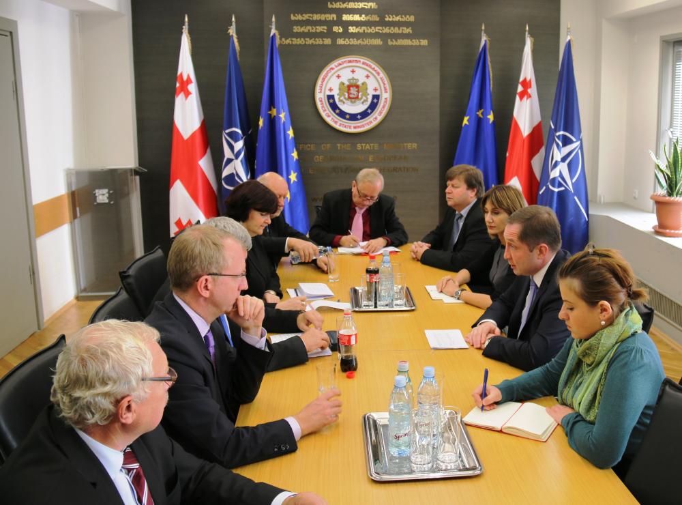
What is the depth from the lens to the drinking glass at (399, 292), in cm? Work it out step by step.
Edges: (398, 272), (399, 307)
Actual size across the line of sight ≈ 19.4 cm
Apparent size = √((399 − 398)² + (307 − 272)²) = 35 px
Focal length ≈ 680 px
Distance from the camera = focal length × actual size ÷ apparent size = 680 × 19.4 ÷ 35 = 376.9 cm
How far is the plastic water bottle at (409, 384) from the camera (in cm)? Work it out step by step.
Edges: (403, 360), (411, 406)
Actual size across the line of sight ≈ 14.7 cm
Apparent size = √((411 − 403)² + (406 − 360)²) = 47 px
Distance from the camera = focal length × actual size ÷ apparent size = 680 × 14.7 ÷ 47 = 212.7 cm
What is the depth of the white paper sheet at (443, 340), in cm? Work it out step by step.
Edges: (424, 331), (468, 347)
Actual size across the line of sight ≈ 21.4 cm
Apparent size = √((468 − 424)² + (347 − 331)²) = 47 px
Distance from the camera = focal length × actual size ÷ apparent size = 680 × 21.4 ÷ 47 = 309.6 cm
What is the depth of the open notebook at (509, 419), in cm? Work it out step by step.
Edges: (472, 408), (555, 427)
Actual size across the line of sight ≈ 28.7 cm
Apparent size = √((555 − 472)² + (427 − 408)²) = 85 px
Distance from the camera = focal length × actual size ÷ apparent size = 680 × 28.7 ÷ 85 = 229.6 cm
